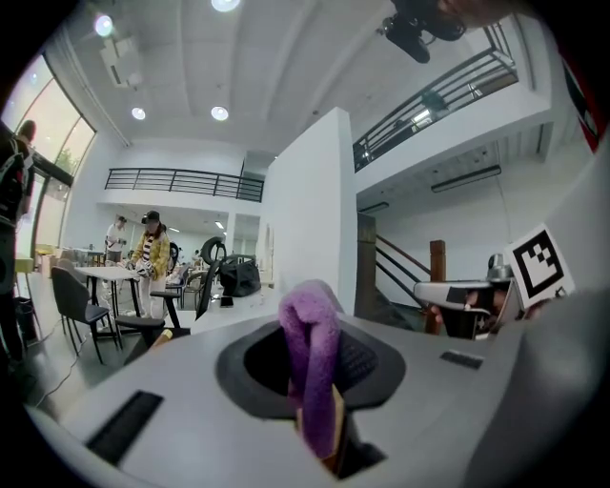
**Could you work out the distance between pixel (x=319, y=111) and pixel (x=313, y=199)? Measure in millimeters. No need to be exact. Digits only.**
4532

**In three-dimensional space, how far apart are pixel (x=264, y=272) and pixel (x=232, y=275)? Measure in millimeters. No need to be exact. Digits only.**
956

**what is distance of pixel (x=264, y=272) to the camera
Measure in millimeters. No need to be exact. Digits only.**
1834

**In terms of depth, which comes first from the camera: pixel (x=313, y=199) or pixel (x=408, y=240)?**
pixel (x=313, y=199)

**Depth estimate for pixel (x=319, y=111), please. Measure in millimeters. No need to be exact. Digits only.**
3458

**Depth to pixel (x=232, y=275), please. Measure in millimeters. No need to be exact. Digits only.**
894

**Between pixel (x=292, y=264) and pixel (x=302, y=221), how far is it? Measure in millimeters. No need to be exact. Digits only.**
368

